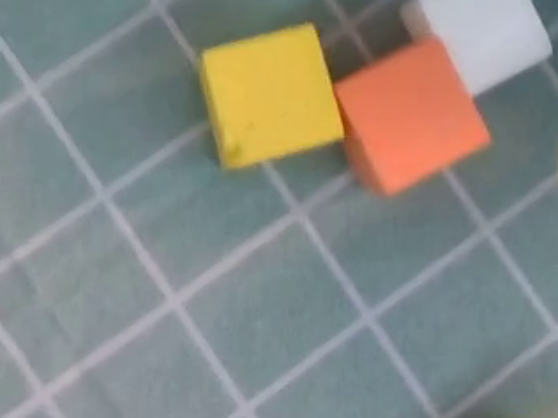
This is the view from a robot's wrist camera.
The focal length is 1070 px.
is a 2 cm opening between the fingers too small for the yellow block at pixel (x=267, y=83)? Write 1 for yes and 0 for no.
Answer: 1
In the photo, is the yellow block at pixel (x=267, y=83) further right or further left than the orange block at pixel (x=412, y=119)?
Answer: left
With the gripper fingers opening to 9.2 cm, is the orange block at pixel (x=412, y=119) narrow enough to fit between them? Write 1 for yes and 0 for no.
Answer: 1
